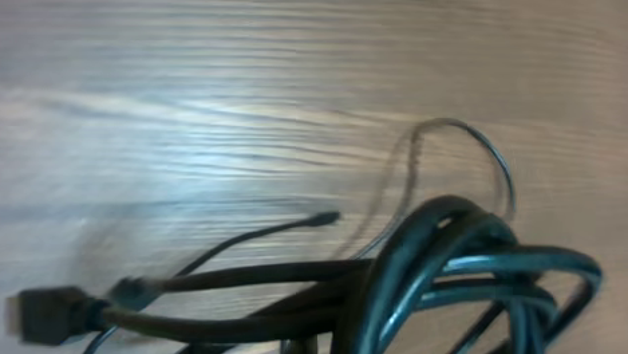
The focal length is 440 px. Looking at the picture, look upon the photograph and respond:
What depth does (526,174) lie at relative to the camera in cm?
44.7

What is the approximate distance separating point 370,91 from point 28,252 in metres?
0.276

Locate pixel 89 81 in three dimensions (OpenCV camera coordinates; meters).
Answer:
(-0.148, -0.063, 0.298)

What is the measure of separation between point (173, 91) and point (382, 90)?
17.5 centimetres

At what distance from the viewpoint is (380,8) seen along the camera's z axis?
0.393m

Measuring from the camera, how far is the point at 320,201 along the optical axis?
0.353m

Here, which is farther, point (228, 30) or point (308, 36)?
point (308, 36)

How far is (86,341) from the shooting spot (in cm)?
28.3

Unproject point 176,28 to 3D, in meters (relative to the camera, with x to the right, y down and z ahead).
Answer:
(-0.098, -0.106, 0.322)

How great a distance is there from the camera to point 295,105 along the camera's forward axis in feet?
1.157

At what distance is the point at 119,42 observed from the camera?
30.7cm

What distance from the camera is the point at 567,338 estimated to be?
451 mm

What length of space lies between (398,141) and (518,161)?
151mm

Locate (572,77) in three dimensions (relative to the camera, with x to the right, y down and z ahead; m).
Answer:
(0.299, -0.116, 0.488)

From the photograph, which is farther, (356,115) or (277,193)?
(356,115)

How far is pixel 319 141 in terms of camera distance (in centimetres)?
35.8

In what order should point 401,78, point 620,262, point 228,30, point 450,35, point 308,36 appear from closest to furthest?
point 228,30 → point 308,36 → point 401,78 → point 450,35 → point 620,262

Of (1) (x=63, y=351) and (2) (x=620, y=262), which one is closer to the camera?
(1) (x=63, y=351)

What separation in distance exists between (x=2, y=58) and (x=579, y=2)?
570 millimetres

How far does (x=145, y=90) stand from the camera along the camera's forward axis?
0.310 metres

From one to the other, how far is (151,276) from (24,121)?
0.125m

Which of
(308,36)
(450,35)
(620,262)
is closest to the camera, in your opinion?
(308,36)

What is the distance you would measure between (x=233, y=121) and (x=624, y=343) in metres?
0.519
